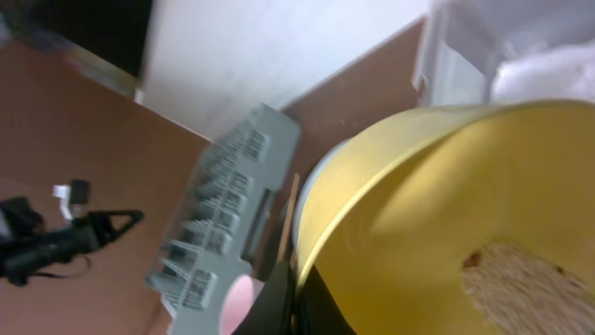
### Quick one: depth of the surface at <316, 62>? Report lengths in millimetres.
Estimated at 639 millimetres.

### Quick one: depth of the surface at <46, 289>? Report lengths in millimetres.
Estimated at 902 millimetres.

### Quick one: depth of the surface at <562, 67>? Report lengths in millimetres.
Estimated at 219 millimetres.

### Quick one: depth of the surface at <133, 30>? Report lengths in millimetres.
Estimated at 893 millimetres.

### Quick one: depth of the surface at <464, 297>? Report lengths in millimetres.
Estimated at 132 millimetres.

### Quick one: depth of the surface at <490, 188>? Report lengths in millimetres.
Estimated at 126 millimetres.

